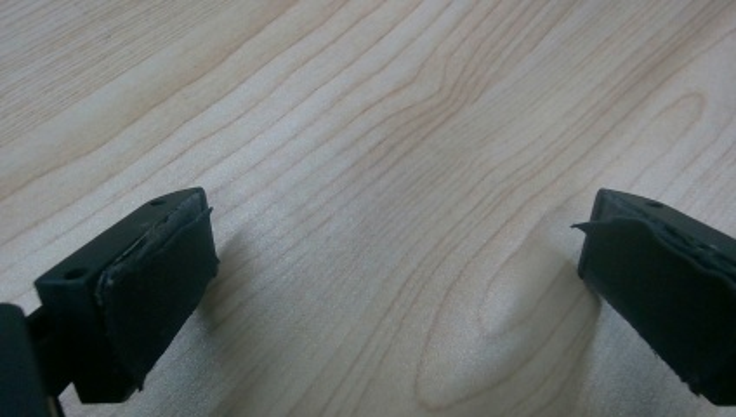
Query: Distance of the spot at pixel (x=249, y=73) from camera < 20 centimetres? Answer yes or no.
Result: Yes.
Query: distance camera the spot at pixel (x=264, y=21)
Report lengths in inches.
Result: The spot at pixel (x=264, y=21) appears at a camera distance of 5.1 inches.
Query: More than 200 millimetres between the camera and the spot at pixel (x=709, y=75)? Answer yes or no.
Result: No.
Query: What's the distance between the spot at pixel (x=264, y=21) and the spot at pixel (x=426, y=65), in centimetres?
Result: The segment joining the spot at pixel (x=264, y=21) and the spot at pixel (x=426, y=65) has a length of 5.8 centimetres.
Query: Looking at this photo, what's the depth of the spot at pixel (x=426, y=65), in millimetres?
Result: Seen from the camera, the spot at pixel (x=426, y=65) lies at a depth of 122 millimetres.
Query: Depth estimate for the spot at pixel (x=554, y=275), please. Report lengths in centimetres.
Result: The distance between the lens and the spot at pixel (x=554, y=275) is 9.6 centimetres.
